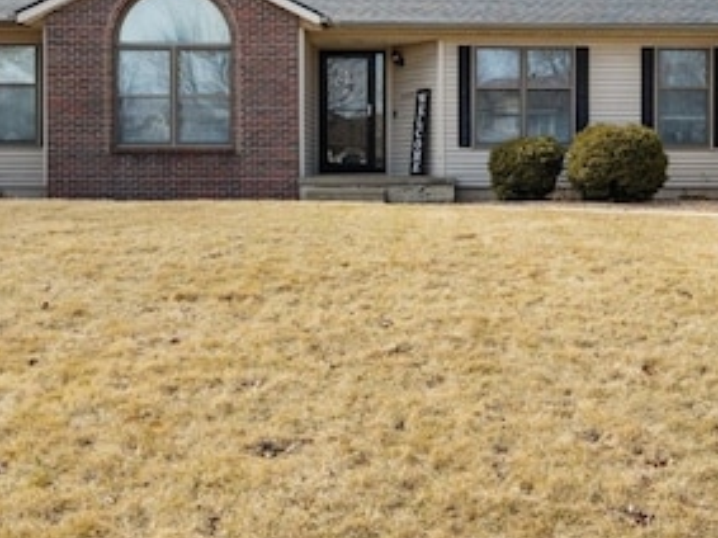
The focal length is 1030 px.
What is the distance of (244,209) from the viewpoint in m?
10.9

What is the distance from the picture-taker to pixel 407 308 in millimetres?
6694

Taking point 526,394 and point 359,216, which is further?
point 359,216

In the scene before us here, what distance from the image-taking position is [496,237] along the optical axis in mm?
8896

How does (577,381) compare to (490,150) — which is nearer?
(577,381)

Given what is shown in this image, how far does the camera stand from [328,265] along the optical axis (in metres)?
7.74

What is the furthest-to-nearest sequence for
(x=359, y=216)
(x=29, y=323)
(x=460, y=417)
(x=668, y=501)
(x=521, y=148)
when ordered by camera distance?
1. (x=521, y=148)
2. (x=359, y=216)
3. (x=29, y=323)
4. (x=460, y=417)
5. (x=668, y=501)

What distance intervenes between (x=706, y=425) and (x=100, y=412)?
2942mm

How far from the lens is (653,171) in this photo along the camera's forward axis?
14.3m

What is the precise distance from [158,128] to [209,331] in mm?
9878

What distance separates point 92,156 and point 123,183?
1.92 feet

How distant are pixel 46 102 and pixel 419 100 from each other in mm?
5652

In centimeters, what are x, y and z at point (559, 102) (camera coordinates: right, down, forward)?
(324, -268, 1635)

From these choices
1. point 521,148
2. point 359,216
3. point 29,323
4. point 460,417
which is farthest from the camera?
point 521,148

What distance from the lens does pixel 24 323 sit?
665cm

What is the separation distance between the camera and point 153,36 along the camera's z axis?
15.6m

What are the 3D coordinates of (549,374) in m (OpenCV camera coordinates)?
(1.04, 0.57, 5.59)

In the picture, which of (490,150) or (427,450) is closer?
(427,450)

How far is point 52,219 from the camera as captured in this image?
33.5 ft

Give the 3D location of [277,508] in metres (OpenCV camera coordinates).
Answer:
(-0.31, 0.95, 4.32)

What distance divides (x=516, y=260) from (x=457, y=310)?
1.48 metres

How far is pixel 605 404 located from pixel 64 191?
12.0m

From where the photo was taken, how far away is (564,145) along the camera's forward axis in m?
16.2
